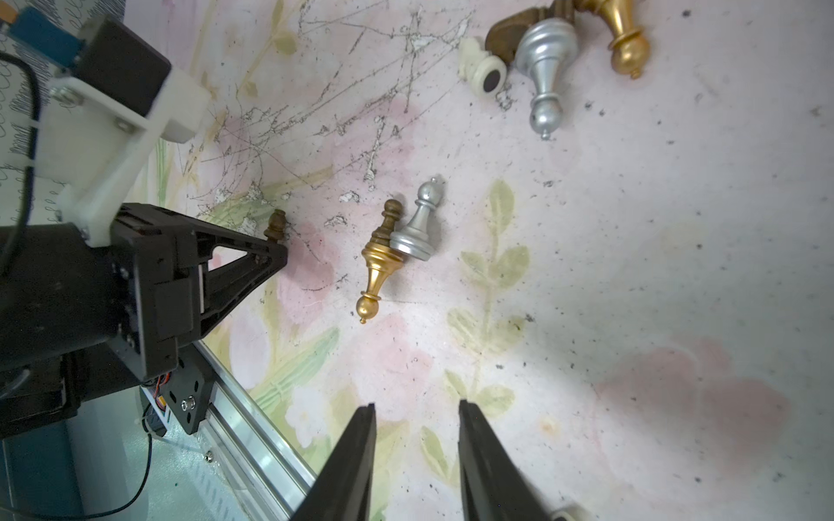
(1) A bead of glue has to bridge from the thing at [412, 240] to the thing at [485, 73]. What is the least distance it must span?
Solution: 4.3 centimeters
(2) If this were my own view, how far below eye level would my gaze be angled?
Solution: 62°
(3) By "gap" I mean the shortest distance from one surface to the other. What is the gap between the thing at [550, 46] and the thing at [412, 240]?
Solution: 5.2 centimeters
